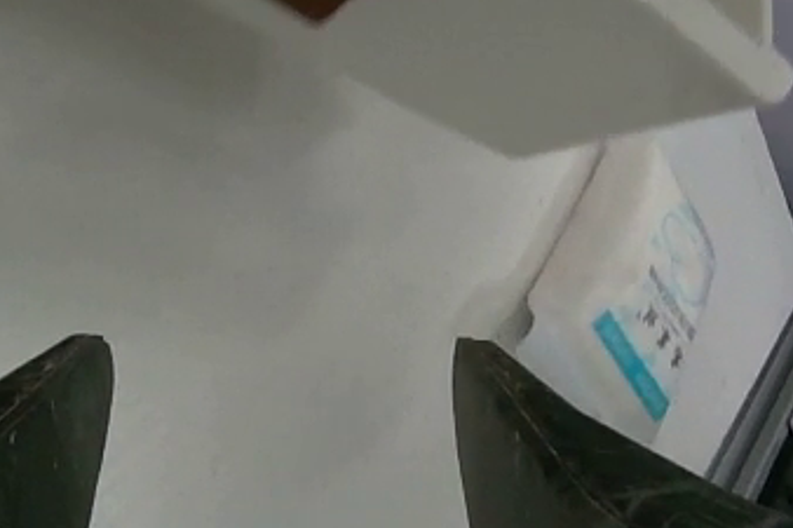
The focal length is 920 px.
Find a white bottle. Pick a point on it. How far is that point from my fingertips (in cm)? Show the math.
Where the fingertips would meet: at (277, 359), depth ≈ 14.9 cm
White bottle: at (618, 299), depth ≈ 37.9 cm
Ahead = object depth − fingertip depth = 37.9 − 14.9 = 23.0 cm
Right of the fingertips ≈ 13.2 cm
Down from the fingertips ≈ 0.1 cm
Straight-line distance = √(ahead² + right² + down²) = √(23.0² + 13.2² + 0.1²) = 26.5 cm
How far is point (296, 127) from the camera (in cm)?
32.4
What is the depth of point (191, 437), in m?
0.276
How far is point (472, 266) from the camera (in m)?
0.382
